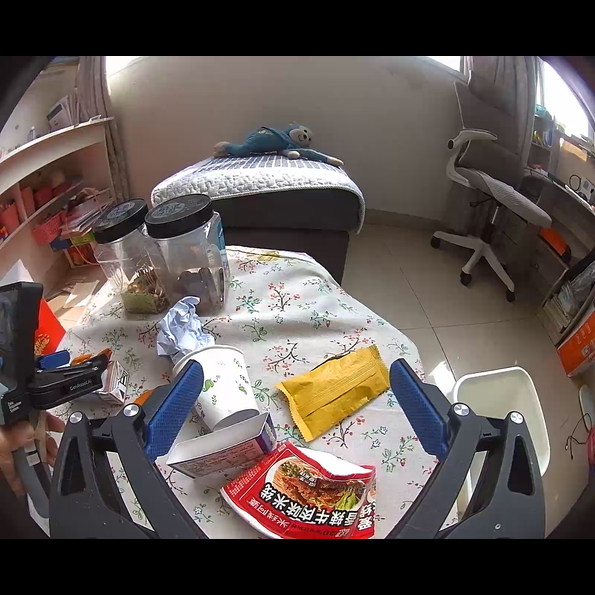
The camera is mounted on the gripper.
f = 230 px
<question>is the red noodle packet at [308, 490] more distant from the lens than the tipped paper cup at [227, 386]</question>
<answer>No</answer>
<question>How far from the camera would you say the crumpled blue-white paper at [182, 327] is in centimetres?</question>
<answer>21.7</answer>
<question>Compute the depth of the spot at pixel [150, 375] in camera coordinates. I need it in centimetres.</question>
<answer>24.0</answer>
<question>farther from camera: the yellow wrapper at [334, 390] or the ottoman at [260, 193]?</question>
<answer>ottoman</answer>
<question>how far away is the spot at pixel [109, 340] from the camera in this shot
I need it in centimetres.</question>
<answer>26.5</answer>
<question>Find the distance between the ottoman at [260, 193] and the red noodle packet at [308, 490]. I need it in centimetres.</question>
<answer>52.7</answer>
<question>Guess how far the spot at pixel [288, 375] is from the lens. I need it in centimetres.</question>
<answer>25.9</answer>
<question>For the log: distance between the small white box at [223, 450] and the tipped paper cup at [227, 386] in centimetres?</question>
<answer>6.2</answer>
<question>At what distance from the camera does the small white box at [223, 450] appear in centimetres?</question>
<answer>14.8</answer>
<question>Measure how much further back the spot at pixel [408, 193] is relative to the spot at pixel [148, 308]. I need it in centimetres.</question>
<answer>76.5</answer>
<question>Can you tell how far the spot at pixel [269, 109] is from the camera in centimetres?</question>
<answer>77.2</answer>
